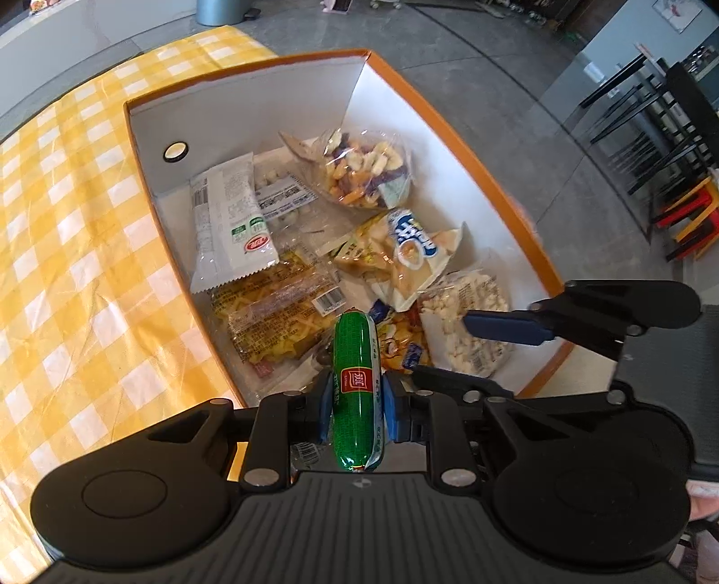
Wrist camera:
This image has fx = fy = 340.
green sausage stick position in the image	x=356, y=378
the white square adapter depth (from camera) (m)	not found
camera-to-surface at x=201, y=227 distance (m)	0.23
